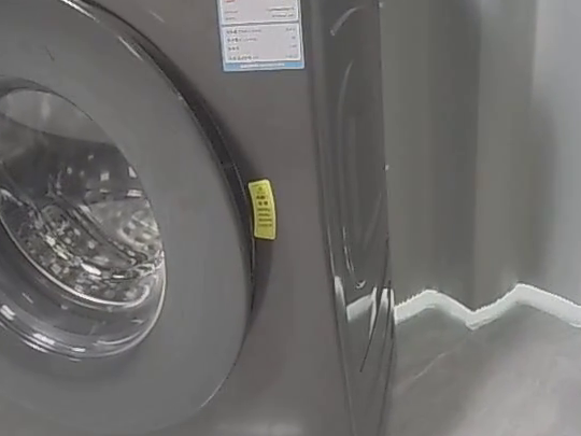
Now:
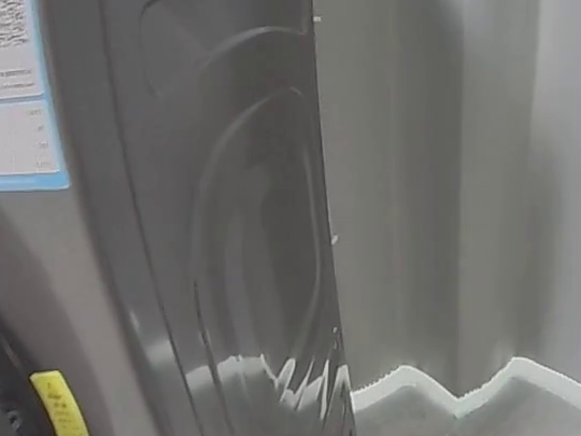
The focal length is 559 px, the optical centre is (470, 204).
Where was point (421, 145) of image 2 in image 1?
[447, 103]
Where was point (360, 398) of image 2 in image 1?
[397, 311]
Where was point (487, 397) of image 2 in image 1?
[497, 313]
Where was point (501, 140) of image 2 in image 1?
[509, 99]
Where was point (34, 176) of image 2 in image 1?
[285, 62]
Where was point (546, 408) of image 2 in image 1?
[544, 322]
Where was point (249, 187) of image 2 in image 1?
[355, 102]
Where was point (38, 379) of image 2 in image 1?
[252, 186]
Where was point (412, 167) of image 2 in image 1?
[440, 120]
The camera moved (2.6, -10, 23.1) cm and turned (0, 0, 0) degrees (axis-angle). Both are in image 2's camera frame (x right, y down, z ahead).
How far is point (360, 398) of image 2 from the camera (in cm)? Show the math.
In image 1: (397, 311)
Lens distortion: too large to triangulate
Depth by eye: about 89.6 cm
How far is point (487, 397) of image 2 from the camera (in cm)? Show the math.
In image 1: (497, 313)
Lens distortion: too large to triangulate
Depth by eye: about 93.0 cm
